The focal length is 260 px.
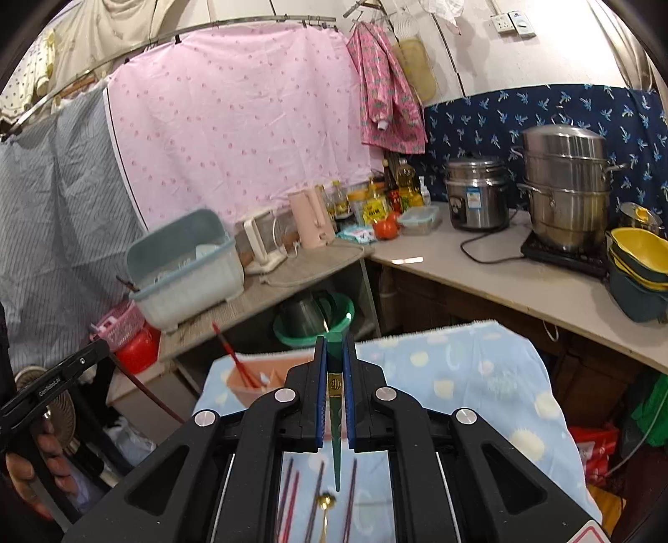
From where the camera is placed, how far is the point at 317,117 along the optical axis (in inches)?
41.51

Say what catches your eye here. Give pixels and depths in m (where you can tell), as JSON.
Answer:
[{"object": "counter", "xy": [480, 267], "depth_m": 0.644}, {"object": "table", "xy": [480, 376], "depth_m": 0.367}, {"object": "salmon-pink perforated plastic caddy", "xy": [251, 386]}, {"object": "gold band", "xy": [335, 386]}]

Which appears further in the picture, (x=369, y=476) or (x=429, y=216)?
(x=429, y=216)

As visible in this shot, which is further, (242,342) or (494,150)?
(242,342)

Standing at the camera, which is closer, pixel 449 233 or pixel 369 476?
pixel 369 476

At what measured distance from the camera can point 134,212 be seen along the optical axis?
2.479 feet

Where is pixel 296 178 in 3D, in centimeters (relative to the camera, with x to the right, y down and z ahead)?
(-17.7, -46.1, 108.9)

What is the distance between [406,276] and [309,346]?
46.2 centimetres

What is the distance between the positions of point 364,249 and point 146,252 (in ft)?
2.615

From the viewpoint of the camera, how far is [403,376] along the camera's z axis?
1.408 ft

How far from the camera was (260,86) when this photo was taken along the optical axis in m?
0.859

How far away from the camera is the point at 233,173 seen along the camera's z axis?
3.047 feet

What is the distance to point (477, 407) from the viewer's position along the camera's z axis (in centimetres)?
32.7

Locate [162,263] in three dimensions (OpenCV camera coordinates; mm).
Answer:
(-677, -68, 846)

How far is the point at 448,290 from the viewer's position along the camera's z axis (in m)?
0.777

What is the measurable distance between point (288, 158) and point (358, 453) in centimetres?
109.8

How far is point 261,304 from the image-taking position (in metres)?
0.751

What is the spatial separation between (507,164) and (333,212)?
833 millimetres
